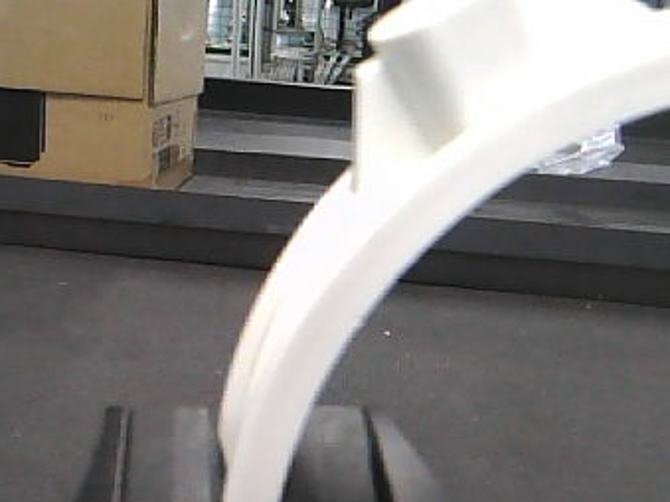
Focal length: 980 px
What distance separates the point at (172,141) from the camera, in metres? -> Roughly 1.040 m from the viewpoint.
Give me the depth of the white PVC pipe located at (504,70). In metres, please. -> 0.092 m or so.
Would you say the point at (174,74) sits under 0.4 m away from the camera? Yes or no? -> no
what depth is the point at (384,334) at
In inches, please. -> Estimated at 33.6 in.
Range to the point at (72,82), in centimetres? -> I'd say 92.7 cm.
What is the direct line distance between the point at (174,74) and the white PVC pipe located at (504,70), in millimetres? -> It's about 940 mm.
